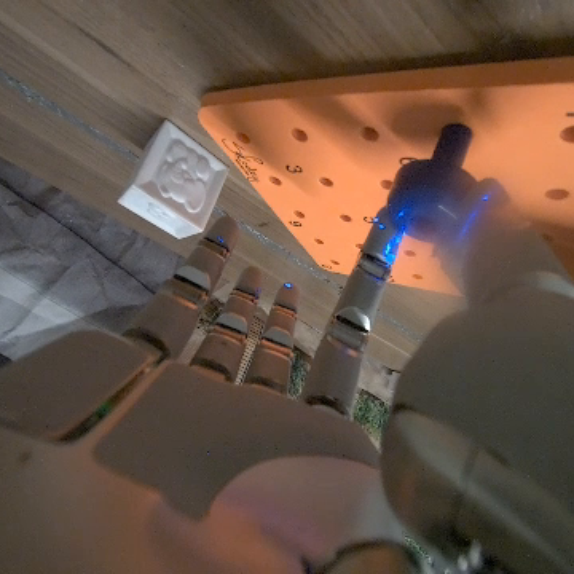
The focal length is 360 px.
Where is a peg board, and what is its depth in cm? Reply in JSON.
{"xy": [568, 118], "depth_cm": 12.1}
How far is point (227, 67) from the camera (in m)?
0.18
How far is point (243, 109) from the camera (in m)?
0.18
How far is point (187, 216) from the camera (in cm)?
25.0
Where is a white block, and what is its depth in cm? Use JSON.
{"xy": [171, 193], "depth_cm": 24.2}
